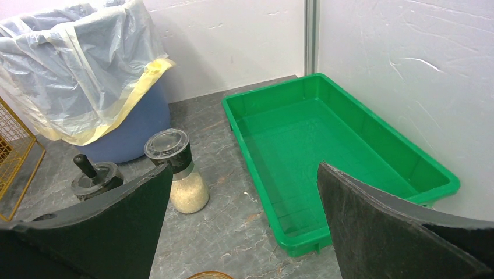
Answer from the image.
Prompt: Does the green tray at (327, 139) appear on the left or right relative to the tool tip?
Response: Confirmed: right.

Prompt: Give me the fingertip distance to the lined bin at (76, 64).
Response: Around 33.5 centimeters, I'd say.

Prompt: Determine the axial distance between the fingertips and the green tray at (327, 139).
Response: 23.4 centimeters more.

